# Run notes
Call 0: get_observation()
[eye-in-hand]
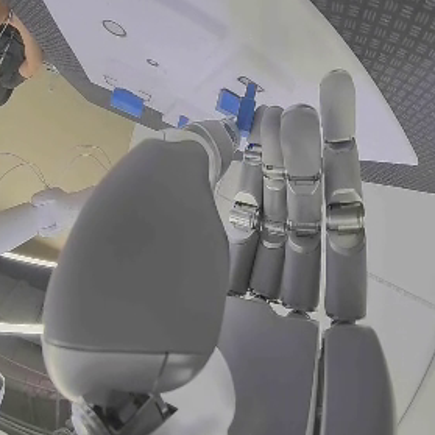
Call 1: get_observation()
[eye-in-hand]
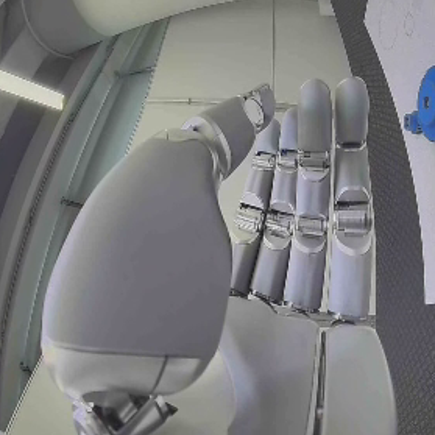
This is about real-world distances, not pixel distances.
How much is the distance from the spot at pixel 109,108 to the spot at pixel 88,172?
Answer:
48.6 cm or so.
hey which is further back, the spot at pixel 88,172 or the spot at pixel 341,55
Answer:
I think the spot at pixel 88,172.
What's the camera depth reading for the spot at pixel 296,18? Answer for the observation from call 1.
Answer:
Approximately 107.5 cm.
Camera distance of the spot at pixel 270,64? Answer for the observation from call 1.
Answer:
Roughly 111.8 cm.
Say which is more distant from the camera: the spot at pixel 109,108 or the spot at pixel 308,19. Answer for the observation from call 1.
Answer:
The spot at pixel 109,108 is further.
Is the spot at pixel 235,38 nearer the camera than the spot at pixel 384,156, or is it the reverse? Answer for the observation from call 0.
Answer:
Going with the spot at pixel 235,38.
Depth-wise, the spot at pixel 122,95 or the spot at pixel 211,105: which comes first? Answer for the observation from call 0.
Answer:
The spot at pixel 211,105 is closest.
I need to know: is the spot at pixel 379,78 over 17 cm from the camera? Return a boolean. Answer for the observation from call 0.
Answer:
False
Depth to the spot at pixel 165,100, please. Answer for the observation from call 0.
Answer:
28.7 cm, roughly.
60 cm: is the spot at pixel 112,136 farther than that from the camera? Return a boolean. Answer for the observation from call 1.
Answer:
True
